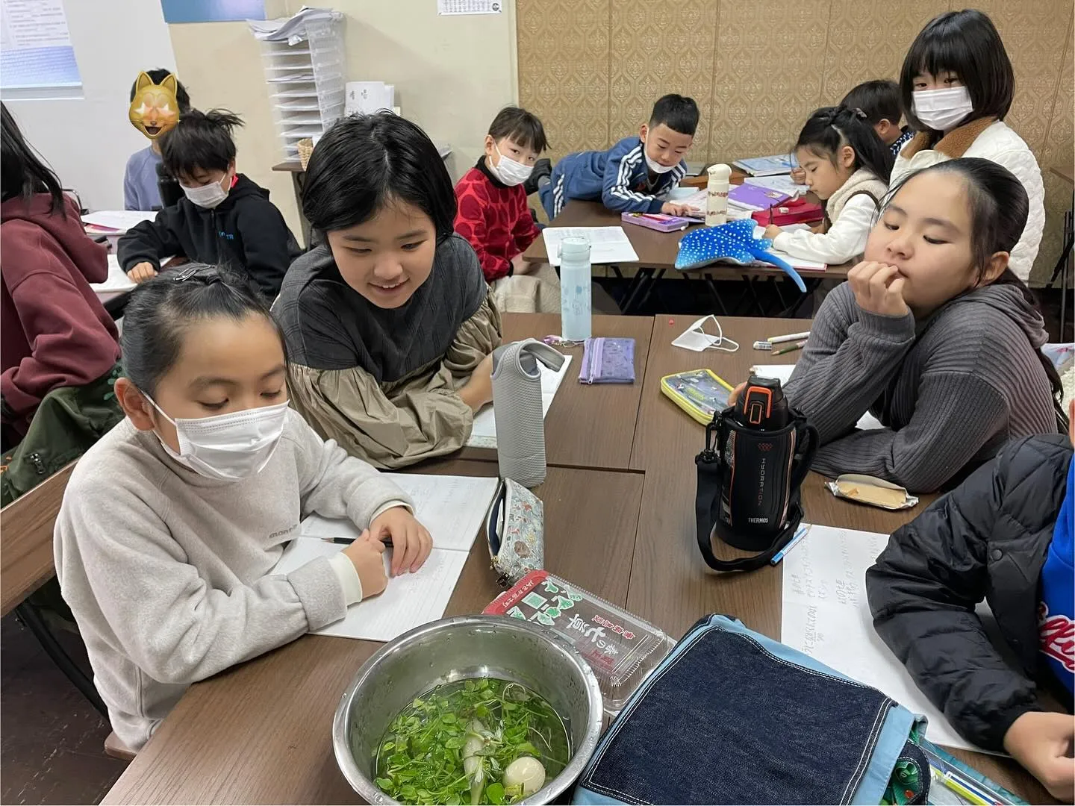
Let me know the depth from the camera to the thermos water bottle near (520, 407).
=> ~49.5 in.
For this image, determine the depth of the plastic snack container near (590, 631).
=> ~40.0 in.
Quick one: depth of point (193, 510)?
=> ~42.8 in.
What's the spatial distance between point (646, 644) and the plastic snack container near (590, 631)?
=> ~2.6 in.
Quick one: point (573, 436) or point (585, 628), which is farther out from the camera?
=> Point (573, 436).
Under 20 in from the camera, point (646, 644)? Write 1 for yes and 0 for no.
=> 0
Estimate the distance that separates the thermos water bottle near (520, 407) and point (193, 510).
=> ~17.7 in.
